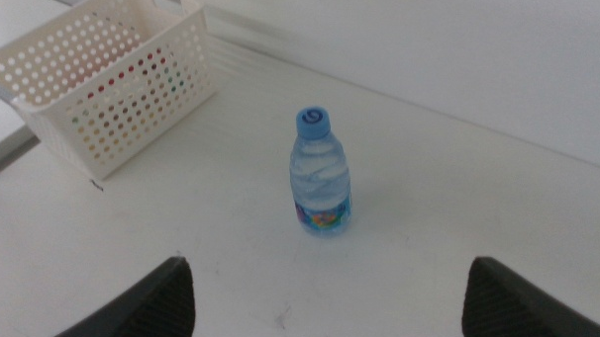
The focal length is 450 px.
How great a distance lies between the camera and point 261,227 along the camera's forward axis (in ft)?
1.802

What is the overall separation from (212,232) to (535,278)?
0.366 meters

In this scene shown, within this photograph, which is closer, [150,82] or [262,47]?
[150,82]

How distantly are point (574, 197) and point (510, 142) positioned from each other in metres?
0.109

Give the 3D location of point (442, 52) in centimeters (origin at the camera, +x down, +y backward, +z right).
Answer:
(-15.1, -58.5, 18.5)

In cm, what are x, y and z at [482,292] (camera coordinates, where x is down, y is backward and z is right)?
(2.9, -10.6, 4.3)

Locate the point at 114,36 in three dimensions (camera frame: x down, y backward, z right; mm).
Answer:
(-205, -700, -287)

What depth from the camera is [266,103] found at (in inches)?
27.77

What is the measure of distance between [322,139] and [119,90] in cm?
29.2

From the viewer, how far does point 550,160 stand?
1.904 ft

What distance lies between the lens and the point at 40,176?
2.101ft

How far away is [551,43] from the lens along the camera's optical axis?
494 millimetres

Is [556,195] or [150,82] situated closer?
[556,195]

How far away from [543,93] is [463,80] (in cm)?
9.7

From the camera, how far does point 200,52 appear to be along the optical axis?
652 millimetres

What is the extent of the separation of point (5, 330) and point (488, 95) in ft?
2.089

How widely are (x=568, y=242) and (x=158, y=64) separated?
0.541 meters

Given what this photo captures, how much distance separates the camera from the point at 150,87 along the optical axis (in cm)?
60.3

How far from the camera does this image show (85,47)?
67.3cm

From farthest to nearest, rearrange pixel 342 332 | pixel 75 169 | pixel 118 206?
pixel 75 169, pixel 118 206, pixel 342 332

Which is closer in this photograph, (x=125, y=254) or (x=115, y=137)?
(x=125, y=254)

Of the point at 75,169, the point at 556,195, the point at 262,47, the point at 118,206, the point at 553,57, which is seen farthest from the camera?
the point at 262,47

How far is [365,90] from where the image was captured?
70.9 cm
